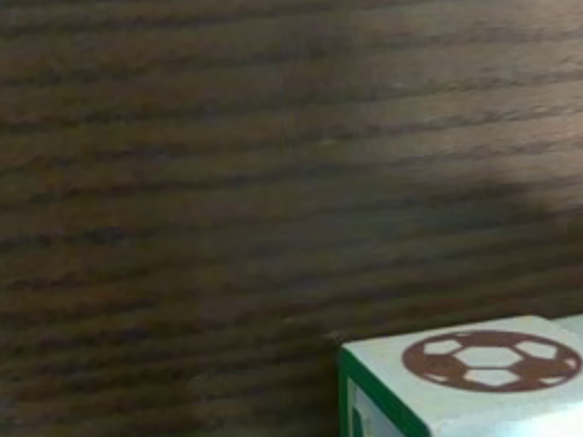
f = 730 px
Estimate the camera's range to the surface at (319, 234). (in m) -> About 0.098m from the camera.
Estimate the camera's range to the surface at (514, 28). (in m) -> About 0.102m from the camera.
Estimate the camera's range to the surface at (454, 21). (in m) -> About 0.099m from the camera.
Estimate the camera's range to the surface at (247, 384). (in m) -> About 0.097m from the camera.
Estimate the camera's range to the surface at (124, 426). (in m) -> About 0.093m from the camera.
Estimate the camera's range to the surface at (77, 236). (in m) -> About 0.089m from the camera.
